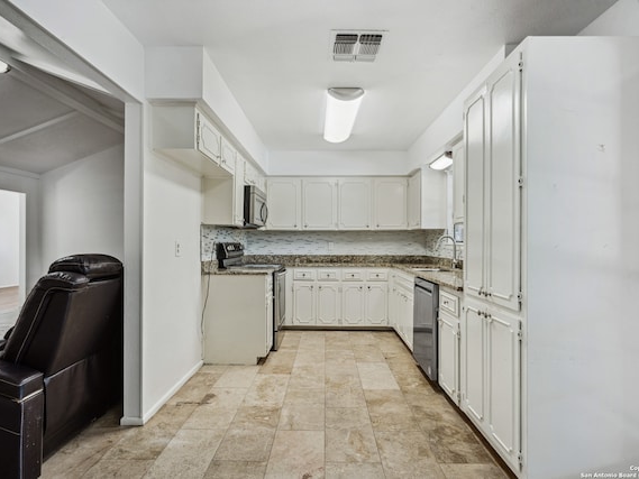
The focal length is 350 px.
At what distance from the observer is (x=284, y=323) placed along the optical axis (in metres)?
4.89

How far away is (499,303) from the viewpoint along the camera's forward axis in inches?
75.1

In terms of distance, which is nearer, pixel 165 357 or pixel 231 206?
pixel 165 357

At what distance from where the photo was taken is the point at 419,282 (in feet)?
10.8

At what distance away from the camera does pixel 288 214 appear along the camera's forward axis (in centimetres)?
520

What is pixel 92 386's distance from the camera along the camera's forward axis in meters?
2.23

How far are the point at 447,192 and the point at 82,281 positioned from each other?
13.1ft

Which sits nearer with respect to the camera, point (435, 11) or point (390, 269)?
point (435, 11)

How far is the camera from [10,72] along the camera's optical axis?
279 centimetres

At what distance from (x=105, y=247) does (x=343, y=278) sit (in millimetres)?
3270

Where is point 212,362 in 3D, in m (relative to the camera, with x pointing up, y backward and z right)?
(-1.26, -3.53, -1.09)

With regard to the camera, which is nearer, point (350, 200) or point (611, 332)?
point (611, 332)

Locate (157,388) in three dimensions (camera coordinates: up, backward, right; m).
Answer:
(-1.10, -2.55, -1.19)

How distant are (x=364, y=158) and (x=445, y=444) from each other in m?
3.88

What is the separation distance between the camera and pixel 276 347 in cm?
401

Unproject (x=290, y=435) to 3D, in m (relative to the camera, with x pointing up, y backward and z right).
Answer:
(-1.25, -2.21, -0.19)

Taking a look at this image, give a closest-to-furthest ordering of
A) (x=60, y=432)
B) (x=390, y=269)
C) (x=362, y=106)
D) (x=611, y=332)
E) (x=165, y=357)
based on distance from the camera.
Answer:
1. (x=611, y=332)
2. (x=60, y=432)
3. (x=165, y=357)
4. (x=362, y=106)
5. (x=390, y=269)

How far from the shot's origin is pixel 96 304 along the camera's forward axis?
2097mm

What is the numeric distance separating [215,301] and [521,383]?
276 cm

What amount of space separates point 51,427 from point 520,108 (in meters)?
2.99

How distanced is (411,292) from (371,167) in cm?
215

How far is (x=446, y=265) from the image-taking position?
4.45 meters

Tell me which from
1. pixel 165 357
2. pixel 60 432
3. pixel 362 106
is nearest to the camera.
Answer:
pixel 60 432
